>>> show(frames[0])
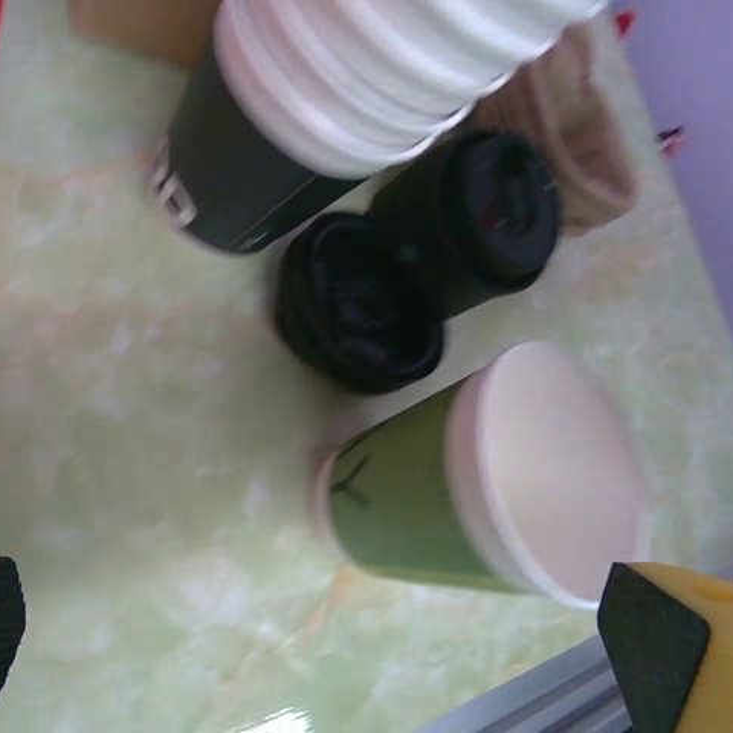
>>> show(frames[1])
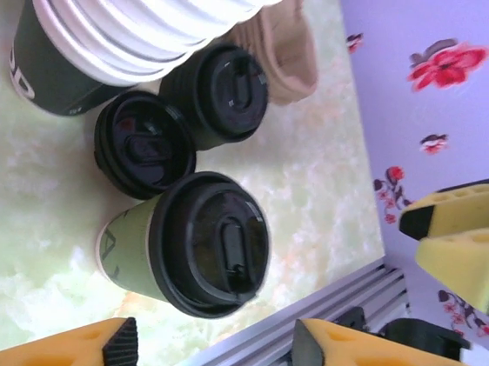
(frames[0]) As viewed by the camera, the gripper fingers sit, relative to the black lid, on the left.
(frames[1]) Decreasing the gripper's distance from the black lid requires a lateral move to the left.
